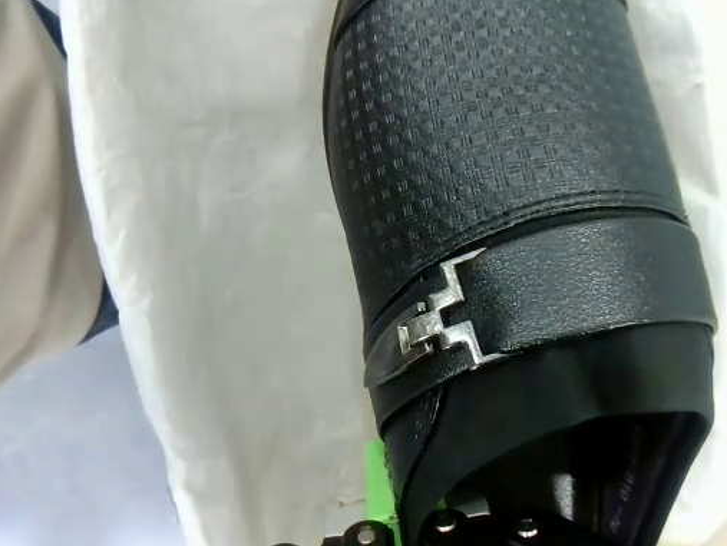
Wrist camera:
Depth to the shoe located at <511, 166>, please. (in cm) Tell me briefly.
Estimated at 10.7 centimetres.
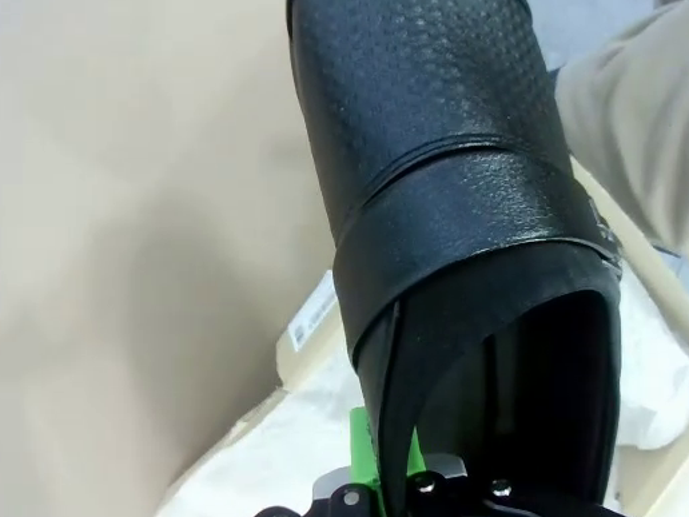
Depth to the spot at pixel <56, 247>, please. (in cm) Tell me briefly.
Estimated at 34.1 centimetres.
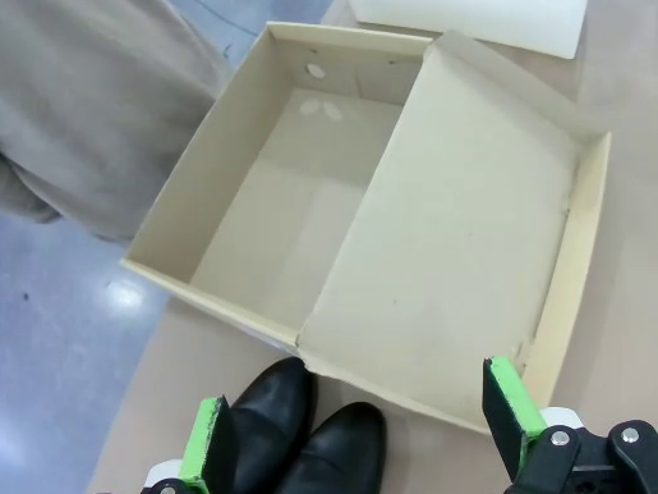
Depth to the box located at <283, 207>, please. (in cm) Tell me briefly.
Estimated at 54.6 centimetres.
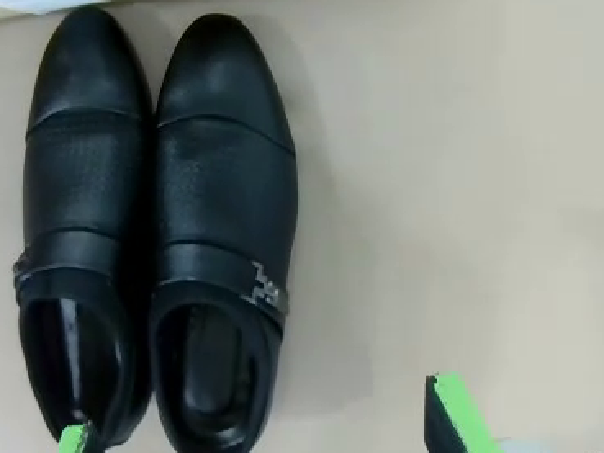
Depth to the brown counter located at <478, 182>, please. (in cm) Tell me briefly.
Estimated at 39.2 centimetres.
